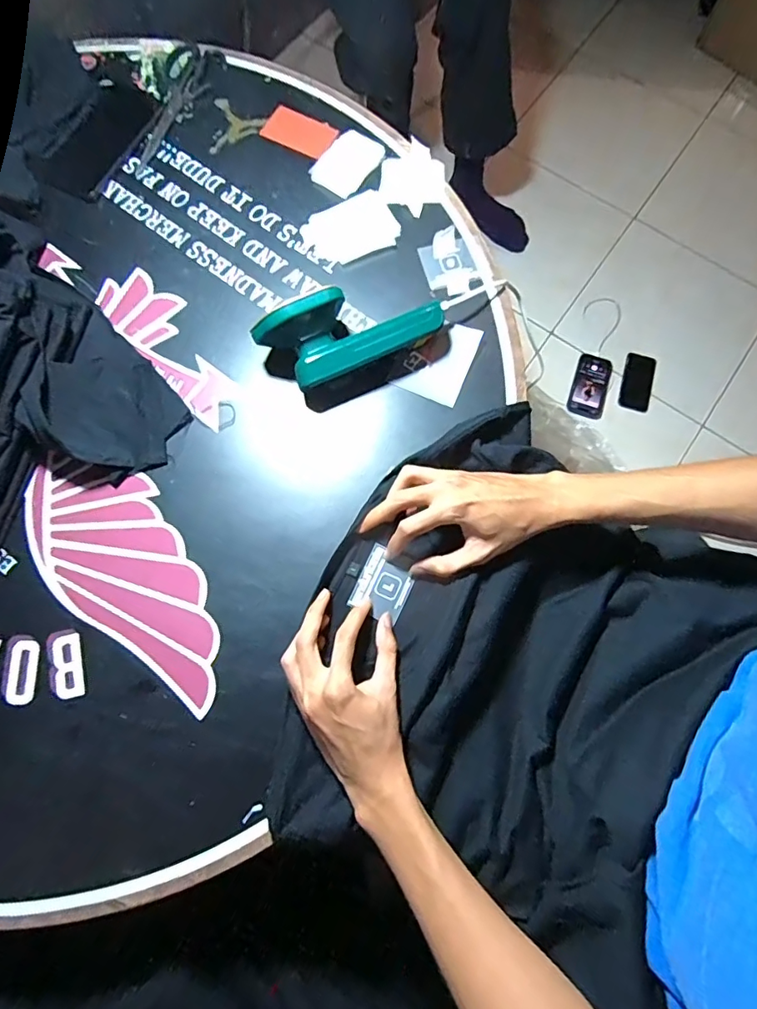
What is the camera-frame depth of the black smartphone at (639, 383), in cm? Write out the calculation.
Opposite edges: (642, 355), (631, 410)
Physical span across the view ≈ 13.1 cm
Span in the image = sqrt((642 - 631)^2 + (410 - 355)^2) = 56 px
Focal length ≈ 500 px
Distance = focal length * physical span / span in the image = 500 * 13.1 / 56 = 117.0 cm
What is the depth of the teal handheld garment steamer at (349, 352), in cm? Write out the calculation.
Opposite edges: (293, 373), (443, 308)
Physical span across the view ≈ 16.8 cm
Span in the image = sqrt((443 - 293)^2 + (373 - 308)^2) = 163 px
Distance = focal length * physical span / span in the image = 500 * 16.8 / 163 = 51.5 cm
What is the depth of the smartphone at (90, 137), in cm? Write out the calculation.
Opposite edges: (137, 88), (55, 189)
Physical span across the view ≈ 15.9 cm
Span in the image = sqrt((137 - 55)^2 + (189 - 88)^2) = 130 px
Distance = focal length * physical span / span in the image = 500 * 15.9 / 130 = 61.2 cm
